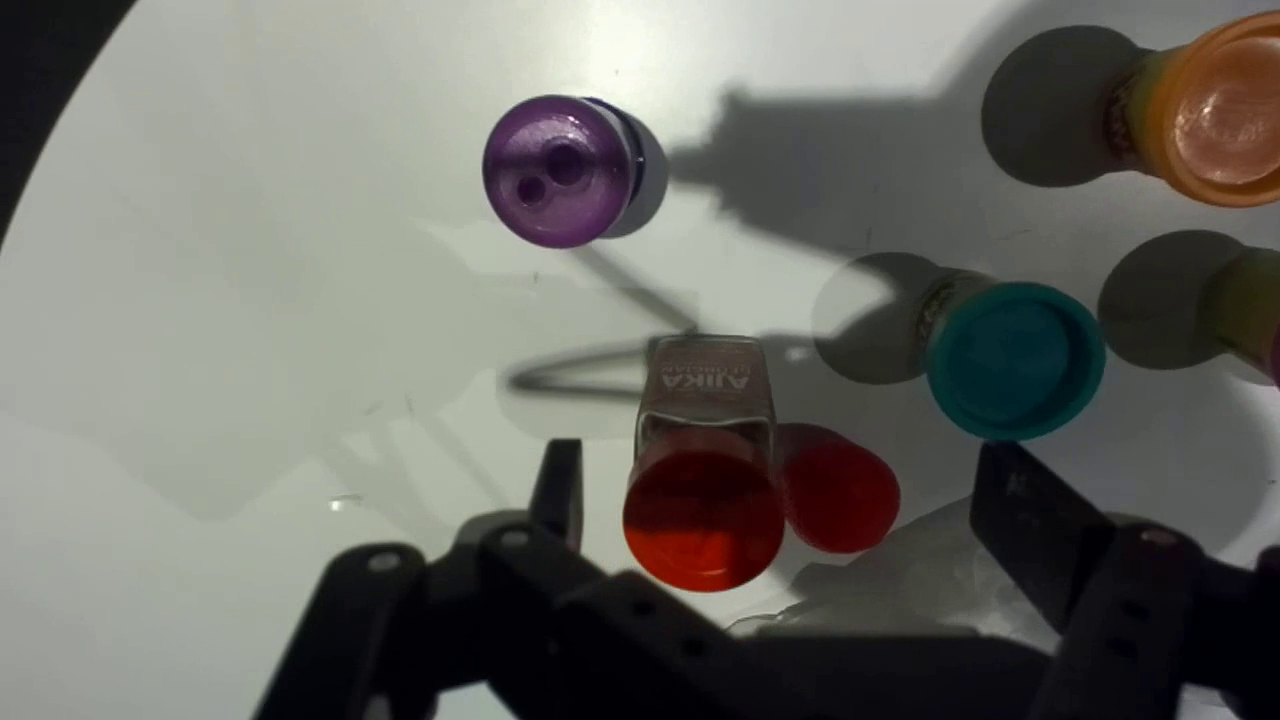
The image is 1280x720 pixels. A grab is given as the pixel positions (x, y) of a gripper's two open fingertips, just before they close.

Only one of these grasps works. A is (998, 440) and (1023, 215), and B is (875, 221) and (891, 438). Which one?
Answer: A

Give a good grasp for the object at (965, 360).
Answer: [[906, 412], [1065, 254]]

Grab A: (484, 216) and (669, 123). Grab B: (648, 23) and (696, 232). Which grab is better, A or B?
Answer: A

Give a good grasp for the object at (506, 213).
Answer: [[535, 66], [606, 262]]

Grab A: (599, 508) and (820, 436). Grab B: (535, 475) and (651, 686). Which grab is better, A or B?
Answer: A

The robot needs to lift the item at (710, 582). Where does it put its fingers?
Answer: [[598, 466], [811, 477]]

